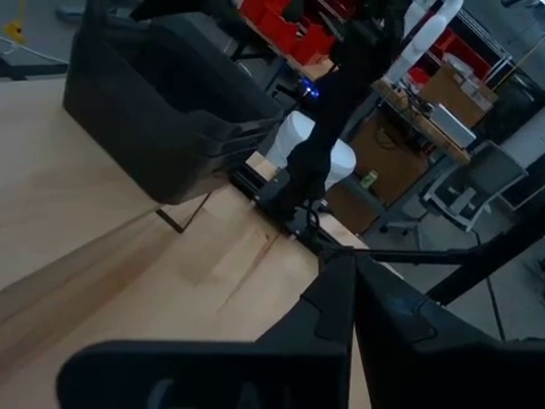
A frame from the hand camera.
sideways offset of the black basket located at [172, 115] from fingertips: Left by 6.1 in
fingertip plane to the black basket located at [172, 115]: 10.4 in
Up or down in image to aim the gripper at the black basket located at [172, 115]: Up
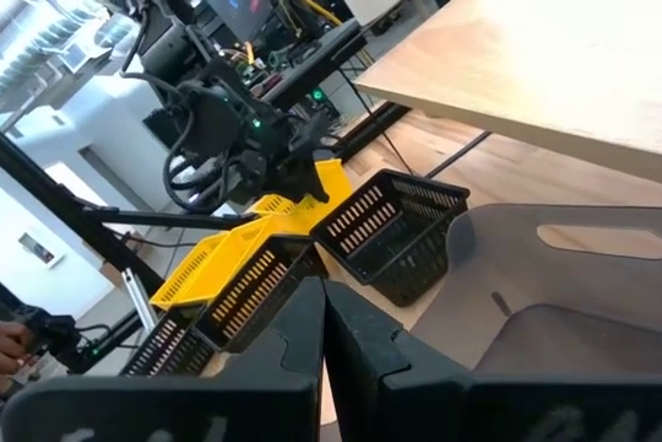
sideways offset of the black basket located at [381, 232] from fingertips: Right by 3.8 in
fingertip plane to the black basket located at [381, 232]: 13.1 in
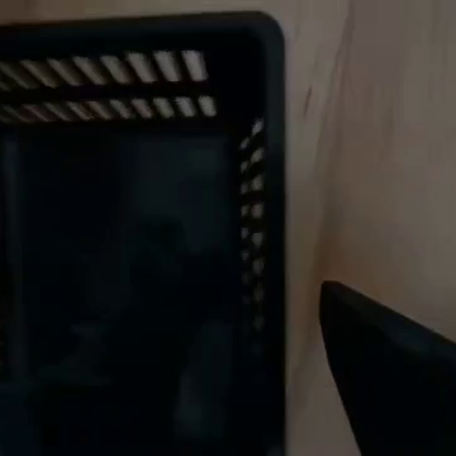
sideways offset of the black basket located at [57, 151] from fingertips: Left by 2.6 in
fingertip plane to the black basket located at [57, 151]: 1.7 in
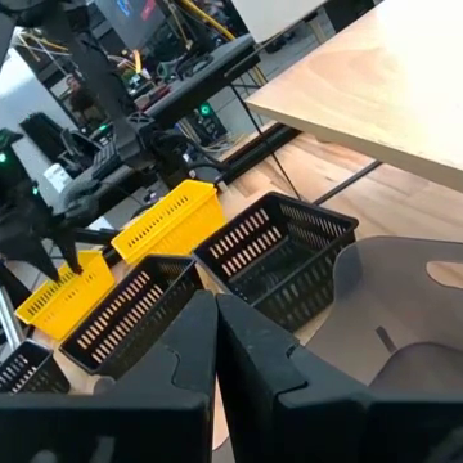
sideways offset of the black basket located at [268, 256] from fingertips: Right by 3.5 in
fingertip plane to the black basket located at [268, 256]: 12.9 in
